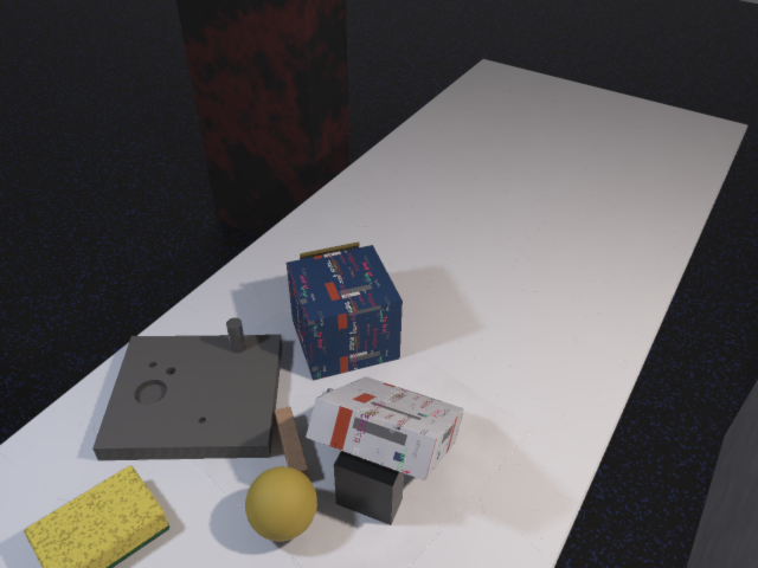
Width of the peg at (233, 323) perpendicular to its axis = 0.7 in
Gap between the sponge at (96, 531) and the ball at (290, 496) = 3.0 in
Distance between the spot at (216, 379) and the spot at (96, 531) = 7.9 in
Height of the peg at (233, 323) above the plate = 1.6 in
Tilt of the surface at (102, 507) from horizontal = 0 degrees
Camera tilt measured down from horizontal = 42 degrees
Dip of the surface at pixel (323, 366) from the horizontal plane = 90 degrees
